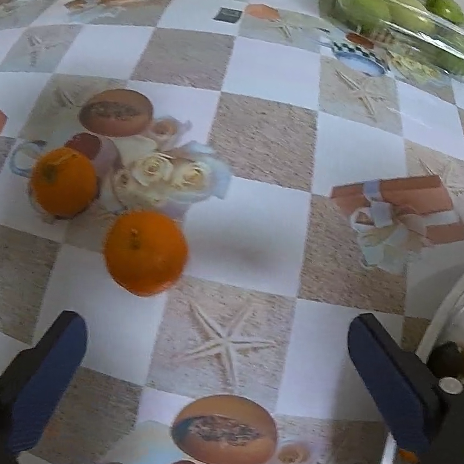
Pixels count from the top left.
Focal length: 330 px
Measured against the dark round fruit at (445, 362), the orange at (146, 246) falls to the left in the image.
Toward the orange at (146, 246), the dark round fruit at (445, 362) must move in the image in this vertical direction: up.
